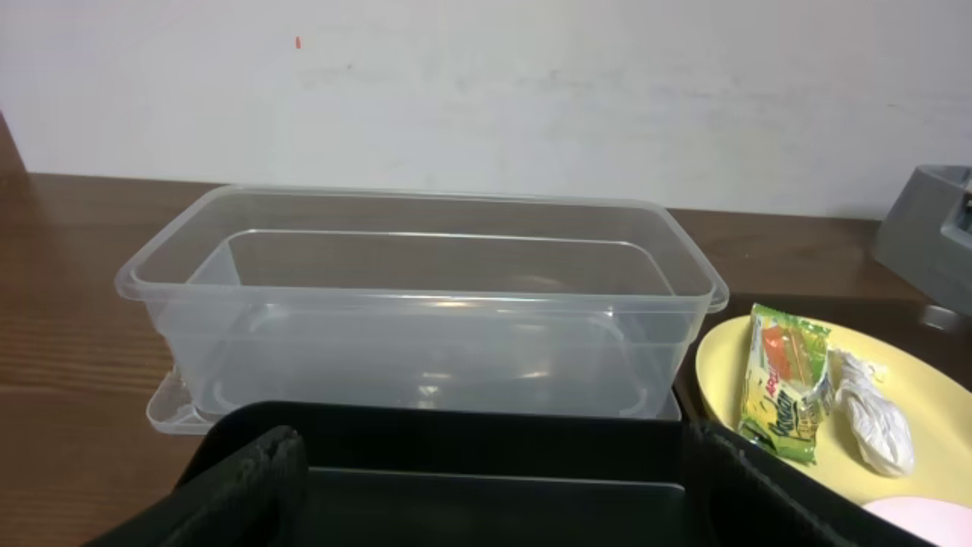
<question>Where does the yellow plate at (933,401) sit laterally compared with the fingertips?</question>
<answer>Right 302mm.</answer>
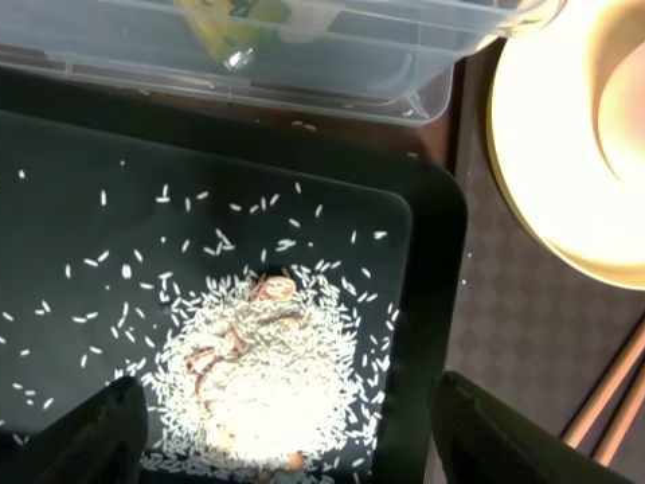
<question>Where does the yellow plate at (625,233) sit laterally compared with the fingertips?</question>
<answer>Right 207mm.</answer>
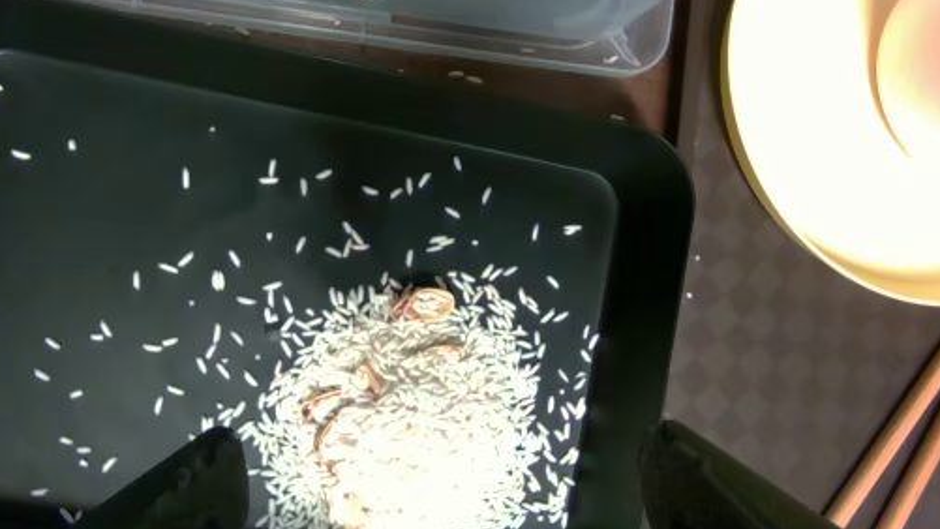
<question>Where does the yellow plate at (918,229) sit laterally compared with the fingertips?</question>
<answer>Right 208mm.</answer>
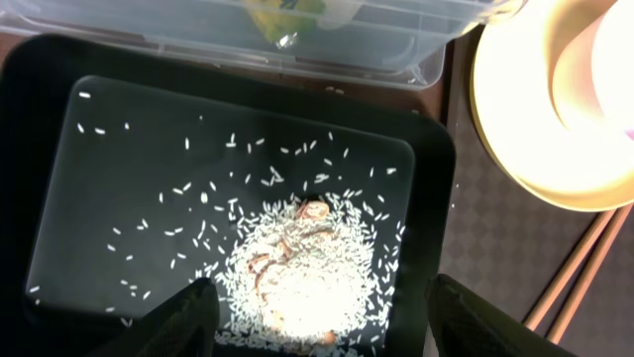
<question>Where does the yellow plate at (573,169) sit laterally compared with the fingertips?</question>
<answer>Right 208mm.</answer>
